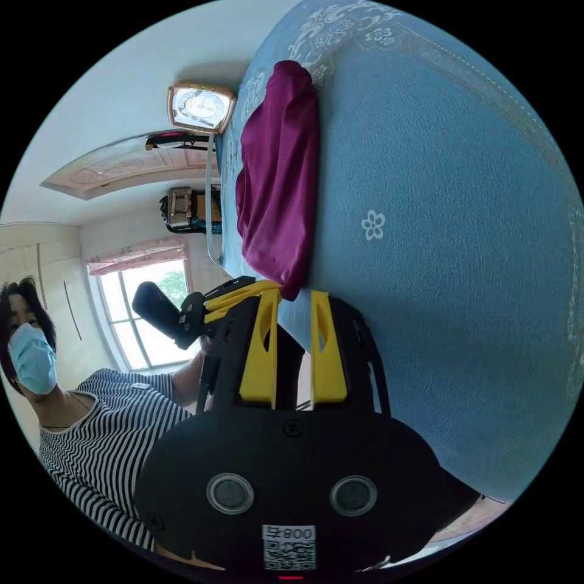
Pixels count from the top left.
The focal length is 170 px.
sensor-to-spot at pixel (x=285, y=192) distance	306 mm
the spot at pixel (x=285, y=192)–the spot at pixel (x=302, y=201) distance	78 mm
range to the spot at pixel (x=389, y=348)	176 mm
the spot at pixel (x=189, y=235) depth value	3830 mm
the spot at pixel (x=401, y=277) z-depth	154 mm
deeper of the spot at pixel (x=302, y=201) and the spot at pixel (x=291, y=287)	The spot at pixel (x=291, y=287)
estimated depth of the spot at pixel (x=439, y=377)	121 mm
